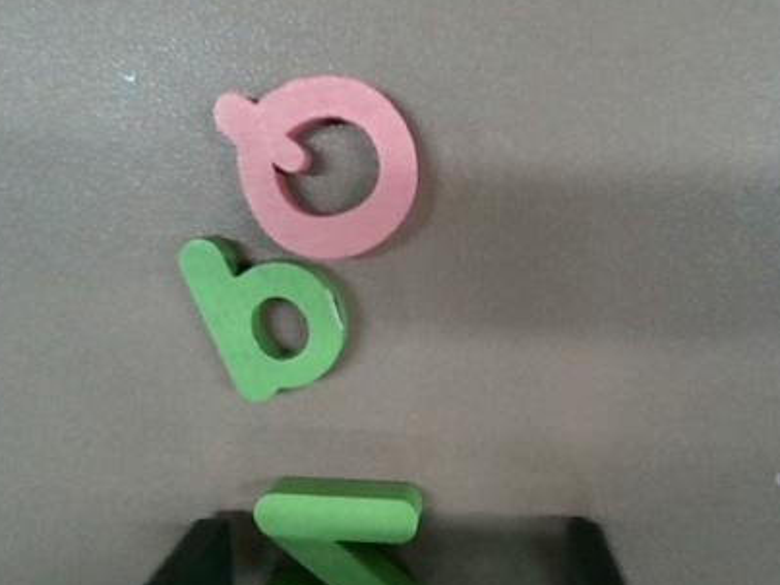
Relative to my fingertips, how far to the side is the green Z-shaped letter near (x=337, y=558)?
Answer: left 1.1cm
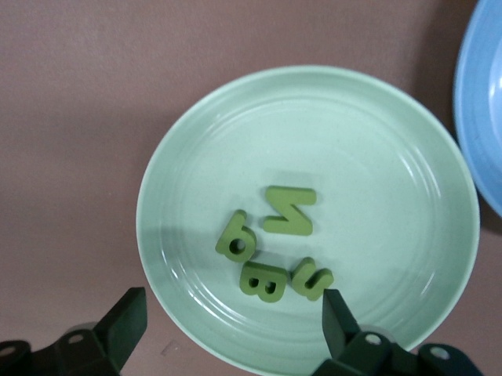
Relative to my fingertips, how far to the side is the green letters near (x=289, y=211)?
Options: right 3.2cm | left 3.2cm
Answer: right 3.2cm
